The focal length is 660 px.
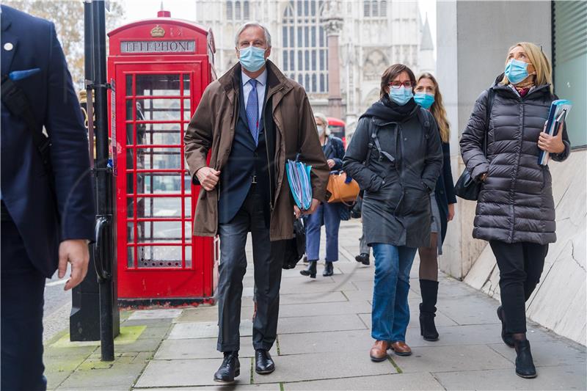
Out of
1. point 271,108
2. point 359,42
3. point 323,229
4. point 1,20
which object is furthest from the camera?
point 359,42

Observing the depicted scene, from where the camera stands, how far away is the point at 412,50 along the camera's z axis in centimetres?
7531

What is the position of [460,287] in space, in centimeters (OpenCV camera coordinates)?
(159, 88, 630)

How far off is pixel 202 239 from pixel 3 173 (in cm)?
380

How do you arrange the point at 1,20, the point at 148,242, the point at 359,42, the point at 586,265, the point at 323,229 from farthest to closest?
the point at 359,42
the point at 323,229
the point at 148,242
the point at 586,265
the point at 1,20

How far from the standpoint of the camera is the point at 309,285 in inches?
271

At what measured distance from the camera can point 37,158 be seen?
2221 millimetres

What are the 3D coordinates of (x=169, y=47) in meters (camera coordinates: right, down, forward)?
(-1.10, -1.31, 5.86)

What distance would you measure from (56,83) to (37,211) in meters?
0.44

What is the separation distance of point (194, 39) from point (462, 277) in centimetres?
346

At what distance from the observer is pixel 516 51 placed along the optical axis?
396 centimetres

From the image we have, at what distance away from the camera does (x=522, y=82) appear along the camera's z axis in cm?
401

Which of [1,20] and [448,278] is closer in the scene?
[1,20]

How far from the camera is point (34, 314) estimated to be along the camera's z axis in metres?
2.18

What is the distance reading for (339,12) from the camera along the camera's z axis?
208 ft

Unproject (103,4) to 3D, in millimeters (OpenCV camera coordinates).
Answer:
(-1207, -1214, 4199)

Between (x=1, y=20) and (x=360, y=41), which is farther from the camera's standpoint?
(x=360, y=41)

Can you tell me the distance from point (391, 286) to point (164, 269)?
2.58 m

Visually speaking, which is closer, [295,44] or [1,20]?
[1,20]

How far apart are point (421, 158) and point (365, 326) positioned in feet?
4.63

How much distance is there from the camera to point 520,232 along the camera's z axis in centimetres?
380

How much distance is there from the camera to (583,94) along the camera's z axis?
6.61m

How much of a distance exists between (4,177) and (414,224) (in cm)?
259
